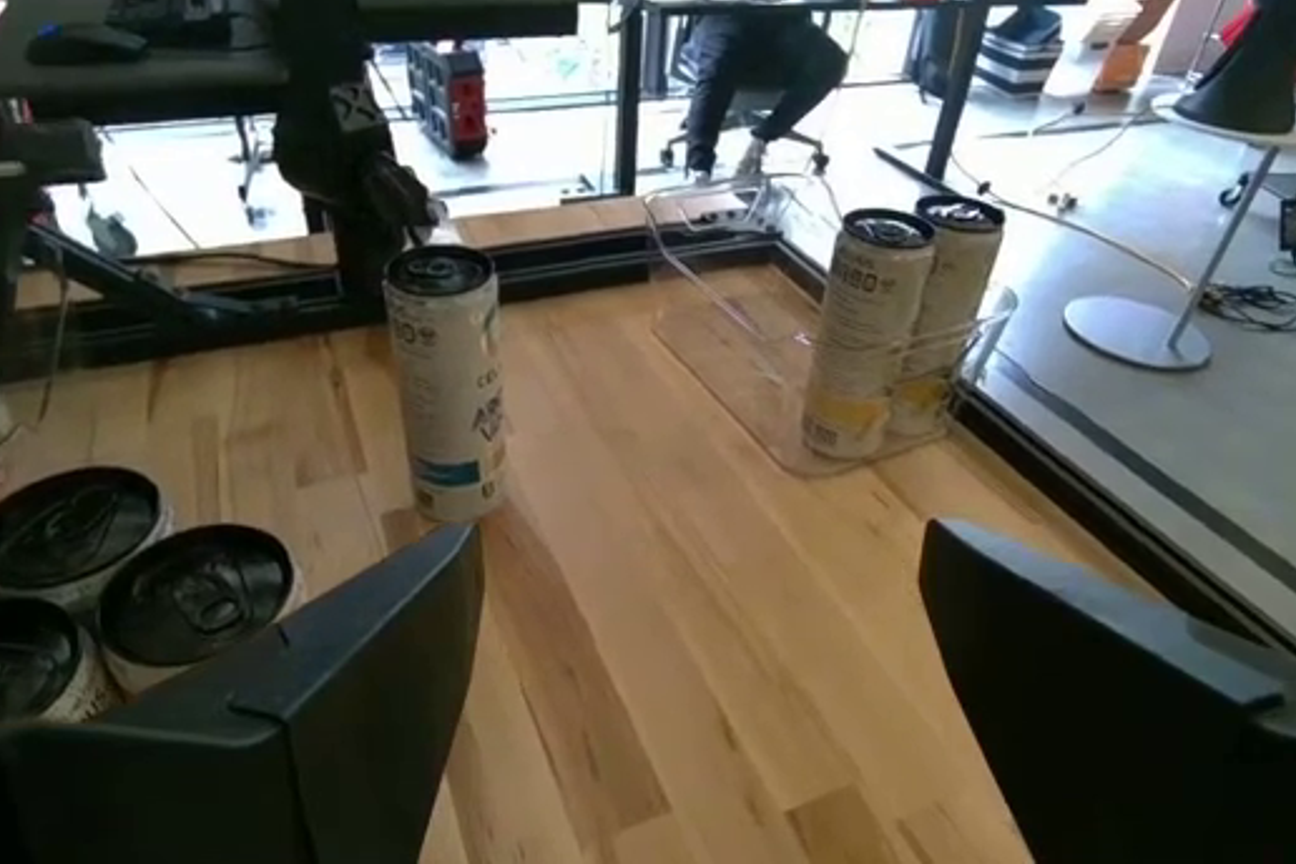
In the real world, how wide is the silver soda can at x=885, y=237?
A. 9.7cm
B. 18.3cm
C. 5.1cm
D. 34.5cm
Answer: C. 5.1cm
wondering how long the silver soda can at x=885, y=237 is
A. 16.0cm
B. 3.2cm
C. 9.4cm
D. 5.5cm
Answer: A. 16.0cm
